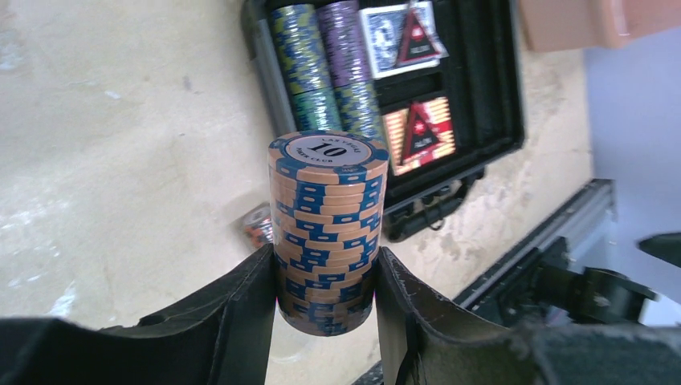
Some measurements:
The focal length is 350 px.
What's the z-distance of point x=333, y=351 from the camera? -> It's about 39.3 centimetres away.
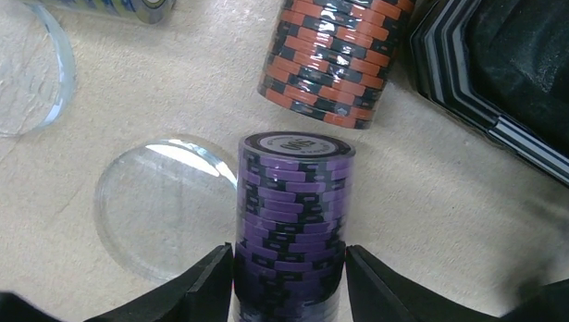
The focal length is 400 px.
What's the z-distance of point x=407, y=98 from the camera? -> It's about 14.9 centimetres away.
